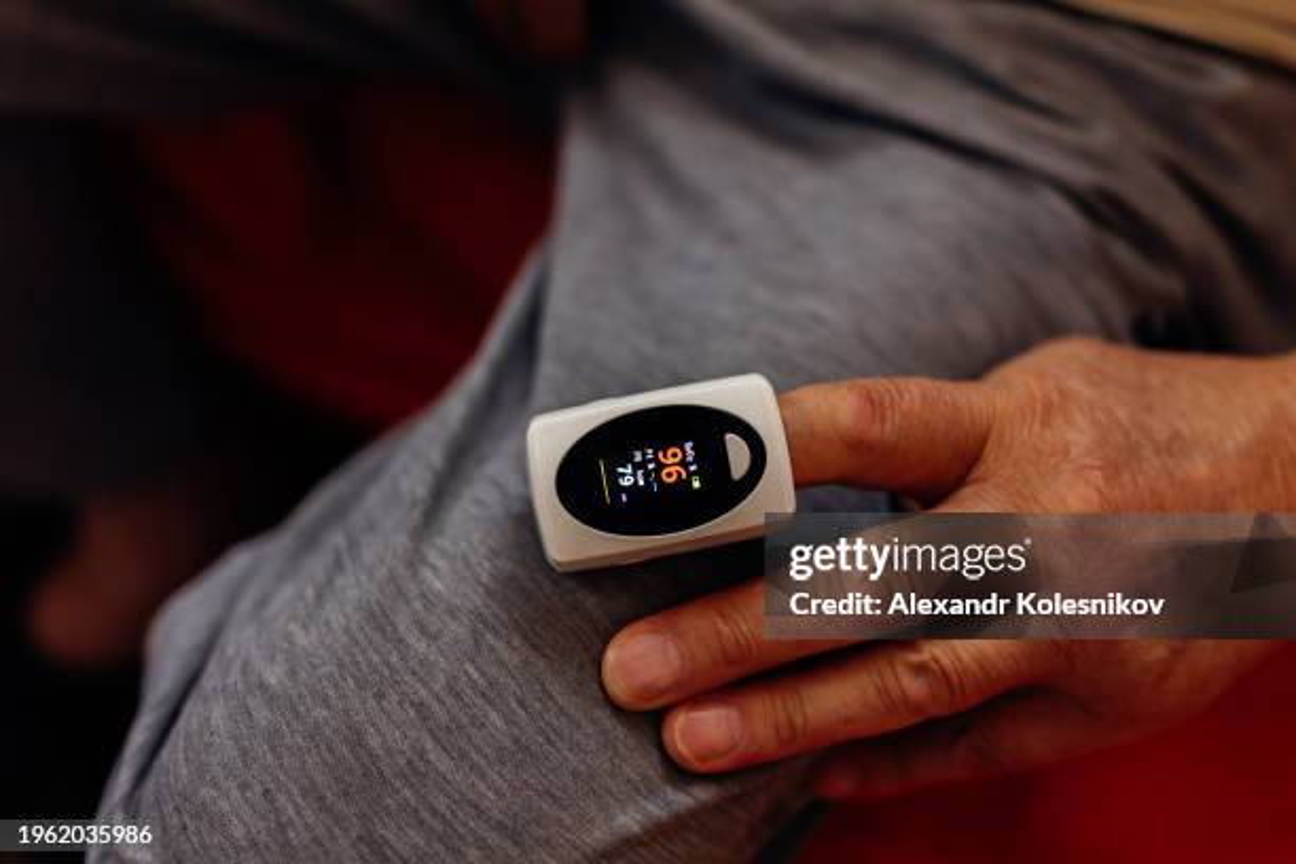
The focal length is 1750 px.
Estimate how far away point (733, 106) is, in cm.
50.1
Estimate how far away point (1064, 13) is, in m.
0.478
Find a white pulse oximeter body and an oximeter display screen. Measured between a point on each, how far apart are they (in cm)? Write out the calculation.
White pulse oximeter body: pixel (659, 473), depth ≈ 38.6 cm
Oximeter display screen: pixel (661, 471), depth ≈ 38.6 cm
Offset across the image ≈ 0.1 cm
Depth offset = 38.6 - 38.6 = 0.0 cm
Distance = √(offset across the image² + depth offset²) = √(0.1² + 0.0²) = 0.1 cm
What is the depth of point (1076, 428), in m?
0.416
